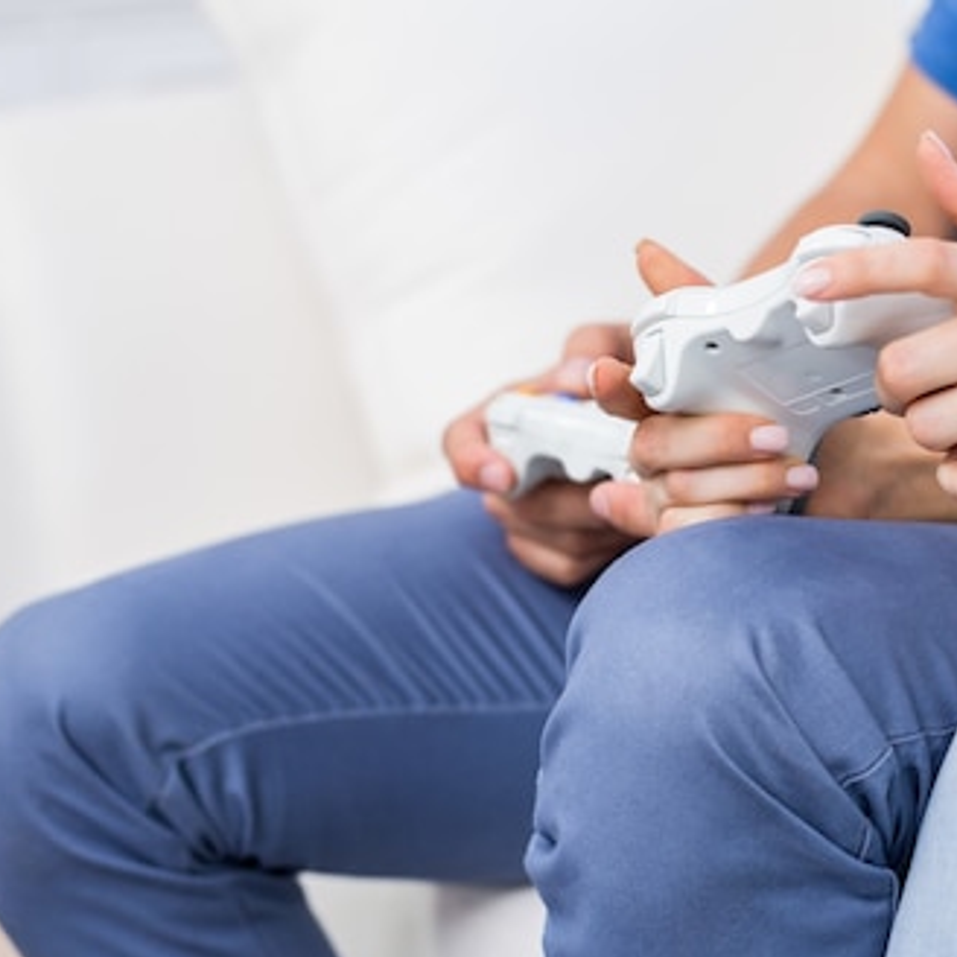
**What's the camera's distance to the second white controller located at [558, 439]? Round it.**
Estimated at 1.7 m.

